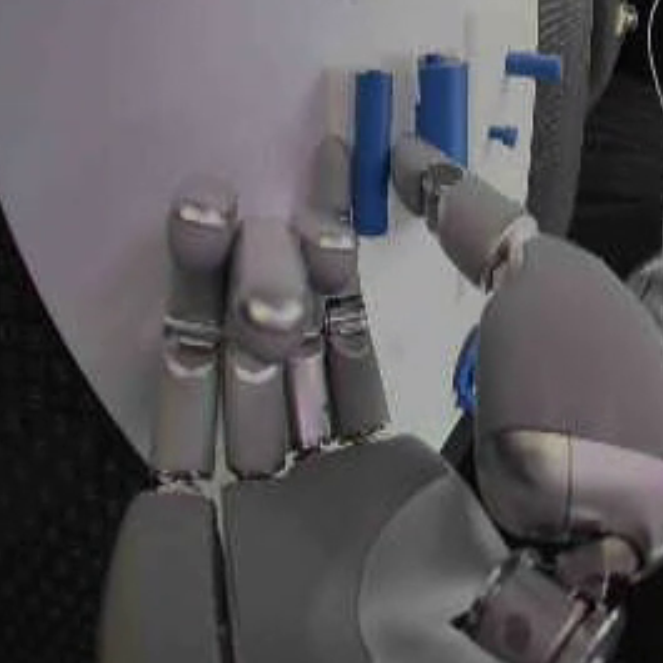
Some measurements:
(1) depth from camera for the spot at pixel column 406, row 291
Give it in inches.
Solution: 7.7 inches.
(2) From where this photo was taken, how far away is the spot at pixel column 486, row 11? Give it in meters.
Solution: 0.156 meters.
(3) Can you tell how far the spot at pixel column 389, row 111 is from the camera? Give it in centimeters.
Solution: 11.4 centimeters.
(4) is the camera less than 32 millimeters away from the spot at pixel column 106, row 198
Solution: No.
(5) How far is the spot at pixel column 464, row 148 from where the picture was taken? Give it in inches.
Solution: 5.3 inches.
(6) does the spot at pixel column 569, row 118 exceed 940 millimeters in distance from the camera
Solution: No.
